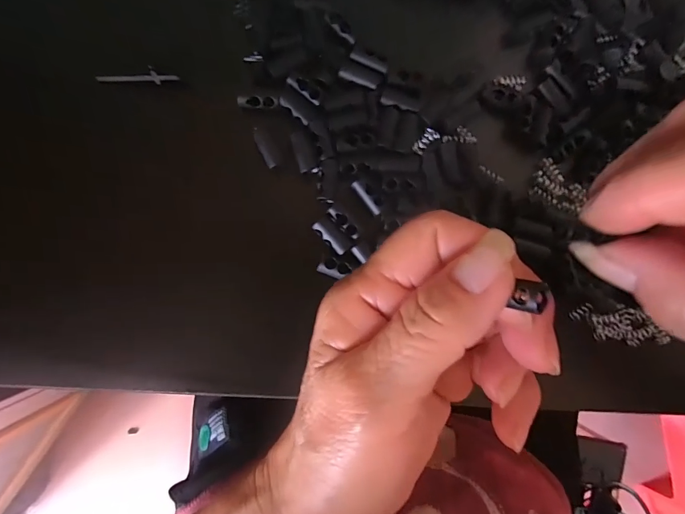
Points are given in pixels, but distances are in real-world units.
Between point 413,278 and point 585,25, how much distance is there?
0.164 meters

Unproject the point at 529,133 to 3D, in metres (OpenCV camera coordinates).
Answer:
(0.087, -0.058, 0.183)

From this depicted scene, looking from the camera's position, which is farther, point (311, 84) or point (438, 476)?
point (438, 476)

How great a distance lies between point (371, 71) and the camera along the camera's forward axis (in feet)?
0.580

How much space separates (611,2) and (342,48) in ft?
0.422

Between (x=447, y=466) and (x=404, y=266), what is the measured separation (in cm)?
21.3

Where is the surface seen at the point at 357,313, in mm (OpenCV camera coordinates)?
(5, 18, 126)

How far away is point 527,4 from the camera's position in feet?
0.617

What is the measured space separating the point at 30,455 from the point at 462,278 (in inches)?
34.41

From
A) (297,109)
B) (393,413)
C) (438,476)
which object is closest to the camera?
(393,413)

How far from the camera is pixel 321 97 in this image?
0.174 meters

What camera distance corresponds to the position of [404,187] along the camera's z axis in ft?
0.577

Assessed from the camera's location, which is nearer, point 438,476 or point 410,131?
point 410,131

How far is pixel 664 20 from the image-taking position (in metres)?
0.185

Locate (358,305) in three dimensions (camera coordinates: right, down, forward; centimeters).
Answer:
(0.5, 1.6, 12.6)

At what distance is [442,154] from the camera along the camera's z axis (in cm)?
17.9

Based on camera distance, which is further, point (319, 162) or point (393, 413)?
point (319, 162)

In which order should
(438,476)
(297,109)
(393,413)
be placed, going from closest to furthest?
(393,413) → (297,109) → (438,476)

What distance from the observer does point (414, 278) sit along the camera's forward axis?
0.414 feet

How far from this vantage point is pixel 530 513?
0.277 m

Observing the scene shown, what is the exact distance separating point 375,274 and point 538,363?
0.059 metres

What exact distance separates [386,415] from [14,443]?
77.5 cm

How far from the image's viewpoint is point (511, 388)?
135mm
